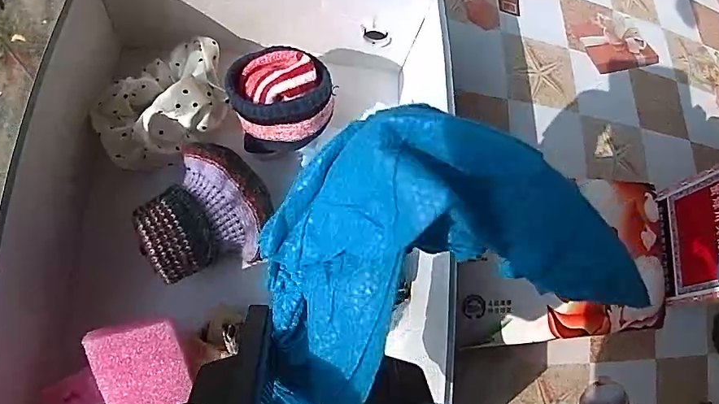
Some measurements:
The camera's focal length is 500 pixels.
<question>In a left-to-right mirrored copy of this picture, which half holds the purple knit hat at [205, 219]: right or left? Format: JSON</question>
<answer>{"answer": "right"}</answer>
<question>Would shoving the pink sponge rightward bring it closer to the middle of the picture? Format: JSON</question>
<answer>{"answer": "yes"}</answer>
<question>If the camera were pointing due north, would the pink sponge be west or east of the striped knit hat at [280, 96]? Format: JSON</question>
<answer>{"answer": "west"}</answer>
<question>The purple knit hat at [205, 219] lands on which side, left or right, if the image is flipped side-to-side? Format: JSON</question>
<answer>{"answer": "right"}</answer>
